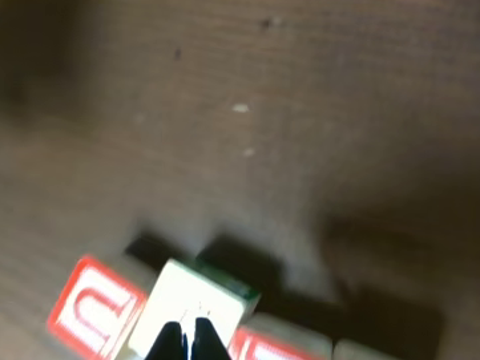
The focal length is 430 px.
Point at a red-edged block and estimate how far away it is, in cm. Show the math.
Location: (99, 306)
Opposite edges: (72, 348), (118, 275)
Apparent size = sqrt((118 - 72)^2 + (348 - 275)^2) = 86 px
Physical size: about 3.2 cm
Distance = focal length * physical size / apparent size = 430 * 3.2 / 86 = 16.0 cm
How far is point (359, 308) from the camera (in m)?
0.149
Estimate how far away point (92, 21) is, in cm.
20.0
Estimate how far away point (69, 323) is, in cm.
15.5
